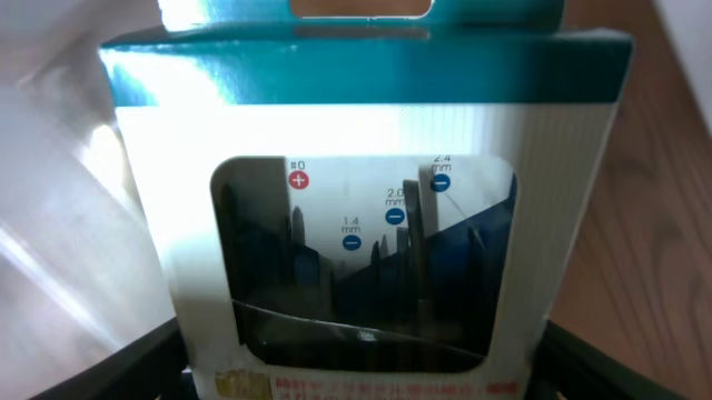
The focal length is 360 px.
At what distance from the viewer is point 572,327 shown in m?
0.37

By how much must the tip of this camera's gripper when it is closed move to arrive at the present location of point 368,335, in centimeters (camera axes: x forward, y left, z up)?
(-2.0, -0.4, 0.7)

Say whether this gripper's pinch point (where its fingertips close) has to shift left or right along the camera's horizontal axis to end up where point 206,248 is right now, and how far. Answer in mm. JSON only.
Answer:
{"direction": "left", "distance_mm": 26}

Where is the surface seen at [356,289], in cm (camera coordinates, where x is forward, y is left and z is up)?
(7.8, -0.1, -2.0)

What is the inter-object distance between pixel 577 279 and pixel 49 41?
0.50 meters

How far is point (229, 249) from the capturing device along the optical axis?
0.07 metres

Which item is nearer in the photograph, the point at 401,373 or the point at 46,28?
the point at 401,373

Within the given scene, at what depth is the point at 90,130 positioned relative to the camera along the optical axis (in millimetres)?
280

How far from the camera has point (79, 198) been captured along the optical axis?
290mm

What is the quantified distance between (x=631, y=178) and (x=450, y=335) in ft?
1.19

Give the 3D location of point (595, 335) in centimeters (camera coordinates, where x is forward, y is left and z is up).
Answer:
(37.6, -25.5, -14.4)

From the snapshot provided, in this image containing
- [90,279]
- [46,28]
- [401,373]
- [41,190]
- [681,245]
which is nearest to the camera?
[401,373]

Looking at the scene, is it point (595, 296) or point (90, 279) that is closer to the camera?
point (90, 279)

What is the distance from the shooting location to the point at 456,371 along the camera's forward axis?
2.87 inches

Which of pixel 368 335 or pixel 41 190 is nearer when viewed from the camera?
pixel 368 335

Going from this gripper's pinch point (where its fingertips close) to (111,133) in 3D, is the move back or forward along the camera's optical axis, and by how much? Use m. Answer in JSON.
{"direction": "forward", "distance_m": 0.187}

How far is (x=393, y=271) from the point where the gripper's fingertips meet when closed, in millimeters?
27

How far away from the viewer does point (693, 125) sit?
33.3 centimetres

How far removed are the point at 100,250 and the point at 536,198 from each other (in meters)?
0.34

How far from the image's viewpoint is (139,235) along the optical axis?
0.30 metres

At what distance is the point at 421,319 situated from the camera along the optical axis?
0.248 feet

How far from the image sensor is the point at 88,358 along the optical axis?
32.2 cm

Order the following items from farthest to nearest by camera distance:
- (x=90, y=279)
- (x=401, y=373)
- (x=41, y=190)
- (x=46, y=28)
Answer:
(x=90, y=279), (x=41, y=190), (x=46, y=28), (x=401, y=373)

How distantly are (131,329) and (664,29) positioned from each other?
536mm

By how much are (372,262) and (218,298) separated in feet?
0.10

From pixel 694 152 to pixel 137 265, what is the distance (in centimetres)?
52.0

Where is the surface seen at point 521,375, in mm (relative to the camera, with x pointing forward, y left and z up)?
(74, -35, -37)
